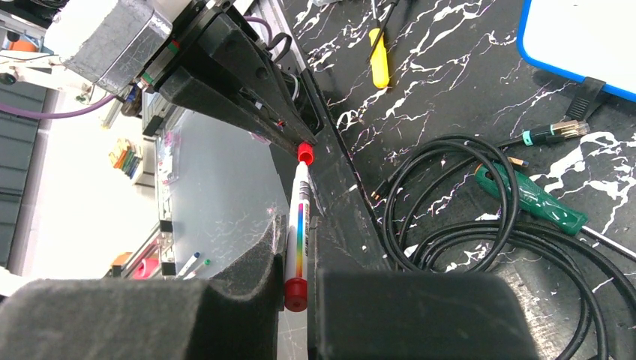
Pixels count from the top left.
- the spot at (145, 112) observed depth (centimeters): 105.9
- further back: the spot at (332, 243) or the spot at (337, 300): spot at (332, 243)
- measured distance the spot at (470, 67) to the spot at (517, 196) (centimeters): 15.6
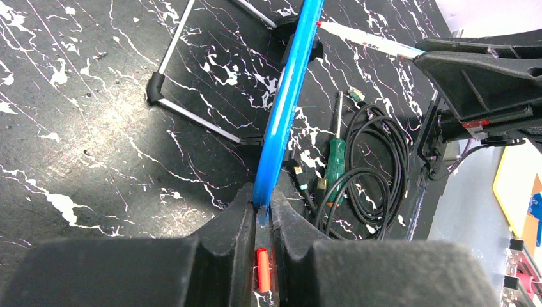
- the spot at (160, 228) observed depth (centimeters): 24.2
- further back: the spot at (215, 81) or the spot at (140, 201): spot at (215, 81)
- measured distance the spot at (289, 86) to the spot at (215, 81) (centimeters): 20.7
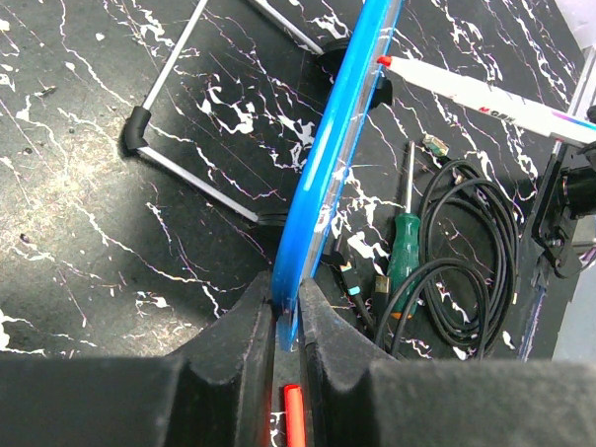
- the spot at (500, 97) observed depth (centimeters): 16.0
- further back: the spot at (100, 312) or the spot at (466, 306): spot at (466, 306)
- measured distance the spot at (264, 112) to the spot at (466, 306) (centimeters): 27.0
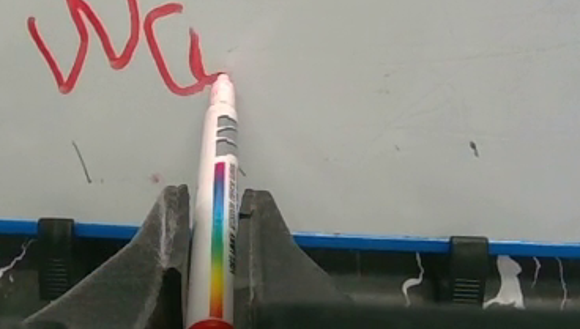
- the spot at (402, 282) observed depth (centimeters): 27.4
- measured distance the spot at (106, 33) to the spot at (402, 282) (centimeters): 14.7
